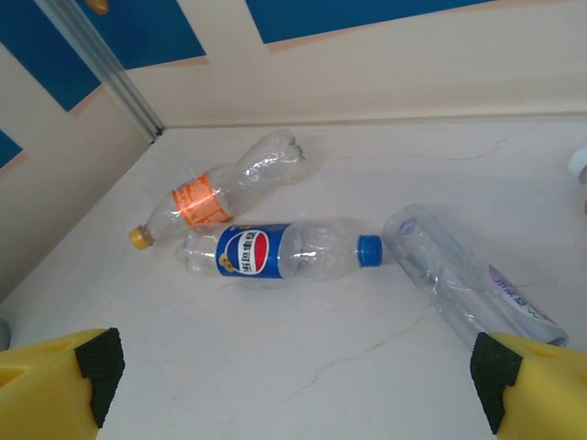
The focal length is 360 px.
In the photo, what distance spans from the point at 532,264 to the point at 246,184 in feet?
1.068

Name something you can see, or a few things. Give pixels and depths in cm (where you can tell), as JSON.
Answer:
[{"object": "orange-label bottle", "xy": [206, 197], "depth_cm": 45.1}, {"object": "crushed clear bottle", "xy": [459, 275]}, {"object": "blue-label bottle", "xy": [275, 252], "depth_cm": 35.6}]

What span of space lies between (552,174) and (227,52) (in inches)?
19.03

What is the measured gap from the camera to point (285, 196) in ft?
1.593

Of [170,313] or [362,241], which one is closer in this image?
[362,241]

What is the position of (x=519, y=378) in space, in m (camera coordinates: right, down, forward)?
(0.049, 0.034, 0.076)

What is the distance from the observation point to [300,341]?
340 mm

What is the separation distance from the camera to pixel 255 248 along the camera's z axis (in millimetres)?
366

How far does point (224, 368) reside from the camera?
1.153ft

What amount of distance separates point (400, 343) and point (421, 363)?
2.3 centimetres

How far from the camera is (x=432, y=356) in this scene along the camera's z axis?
28.8 centimetres

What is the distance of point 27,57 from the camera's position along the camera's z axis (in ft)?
2.081

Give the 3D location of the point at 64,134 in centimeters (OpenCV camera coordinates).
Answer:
(-44.4, -16.8, 69.9)

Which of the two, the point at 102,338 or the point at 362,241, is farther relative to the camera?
the point at 362,241

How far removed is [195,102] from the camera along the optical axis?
716 millimetres

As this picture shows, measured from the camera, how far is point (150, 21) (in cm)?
60.4

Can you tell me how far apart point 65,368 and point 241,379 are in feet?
0.948

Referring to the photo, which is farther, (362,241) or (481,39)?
(481,39)
